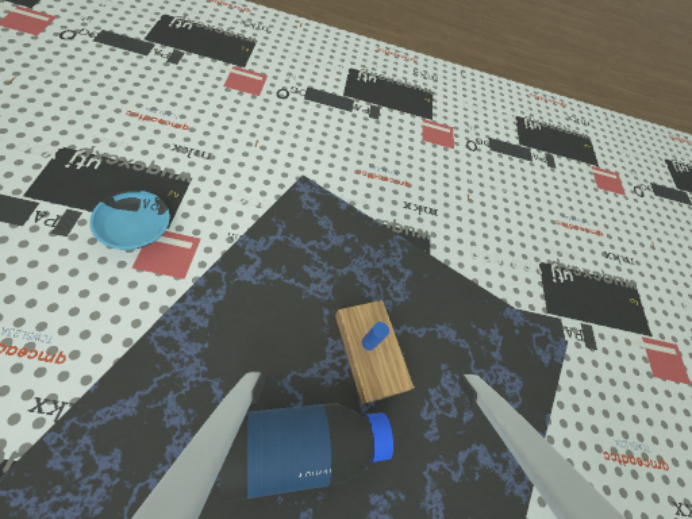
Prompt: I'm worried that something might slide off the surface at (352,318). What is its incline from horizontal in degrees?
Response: 0°

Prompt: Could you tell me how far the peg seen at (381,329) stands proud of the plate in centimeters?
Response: 3.5 cm

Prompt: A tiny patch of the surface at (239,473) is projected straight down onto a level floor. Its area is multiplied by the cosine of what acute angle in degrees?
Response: 25°

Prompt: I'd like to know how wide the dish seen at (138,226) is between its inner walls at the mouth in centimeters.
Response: 5.7 cm

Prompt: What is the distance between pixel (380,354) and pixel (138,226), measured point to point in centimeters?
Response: 23.8 cm

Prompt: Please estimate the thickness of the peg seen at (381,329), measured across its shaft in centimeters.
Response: 1.3 cm

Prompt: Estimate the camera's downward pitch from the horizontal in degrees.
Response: 59°

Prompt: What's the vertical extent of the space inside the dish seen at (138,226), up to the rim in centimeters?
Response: 0.8 cm

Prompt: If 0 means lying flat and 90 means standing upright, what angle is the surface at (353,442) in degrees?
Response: 28°

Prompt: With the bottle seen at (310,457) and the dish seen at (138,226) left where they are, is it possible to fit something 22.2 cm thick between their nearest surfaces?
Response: no

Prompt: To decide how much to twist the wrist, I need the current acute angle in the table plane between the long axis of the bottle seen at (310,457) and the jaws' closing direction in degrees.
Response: 7°

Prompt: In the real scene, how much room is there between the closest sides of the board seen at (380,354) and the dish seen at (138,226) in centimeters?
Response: 16.5 cm

